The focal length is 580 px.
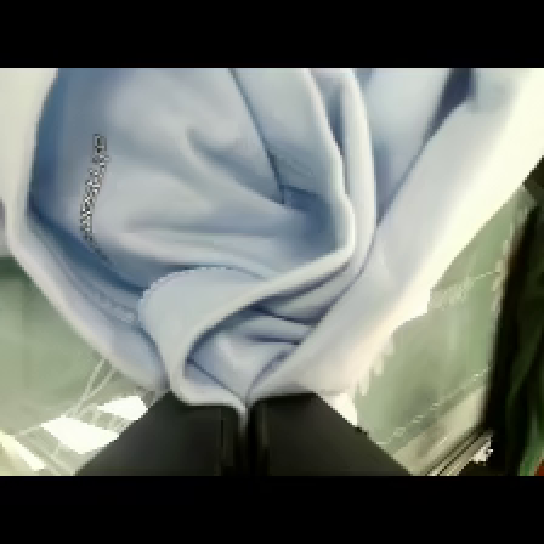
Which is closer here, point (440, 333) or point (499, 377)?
point (440, 333)

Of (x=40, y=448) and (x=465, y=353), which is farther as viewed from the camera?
(x=465, y=353)

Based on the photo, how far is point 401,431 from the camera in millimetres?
463

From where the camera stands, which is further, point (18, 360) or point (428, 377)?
point (428, 377)

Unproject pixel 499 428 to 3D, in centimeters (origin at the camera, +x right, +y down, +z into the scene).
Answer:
(28.6, 17.2, 67.9)

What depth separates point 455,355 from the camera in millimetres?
520

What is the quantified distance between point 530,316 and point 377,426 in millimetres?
282

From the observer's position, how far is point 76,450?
212 millimetres

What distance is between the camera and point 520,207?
0.555 meters

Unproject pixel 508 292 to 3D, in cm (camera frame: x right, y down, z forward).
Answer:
(26.1, 1.1, 59.5)

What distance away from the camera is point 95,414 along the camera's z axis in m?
0.216

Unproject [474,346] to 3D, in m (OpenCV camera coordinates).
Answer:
(0.211, 0.062, 0.556)

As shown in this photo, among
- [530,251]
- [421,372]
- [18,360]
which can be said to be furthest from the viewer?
[530,251]

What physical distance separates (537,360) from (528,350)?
0.053ft

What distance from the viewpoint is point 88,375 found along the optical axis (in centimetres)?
20.9

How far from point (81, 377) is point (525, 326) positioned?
1.768 feet

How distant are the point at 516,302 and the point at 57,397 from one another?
543 mm

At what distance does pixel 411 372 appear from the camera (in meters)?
0.449

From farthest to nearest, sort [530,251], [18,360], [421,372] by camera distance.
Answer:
[530,251]
[421,372]
[18,360]

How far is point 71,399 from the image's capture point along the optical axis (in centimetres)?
20.6

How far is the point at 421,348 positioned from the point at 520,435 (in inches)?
11.78

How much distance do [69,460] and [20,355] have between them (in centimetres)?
4.8

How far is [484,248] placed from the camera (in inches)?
19.98
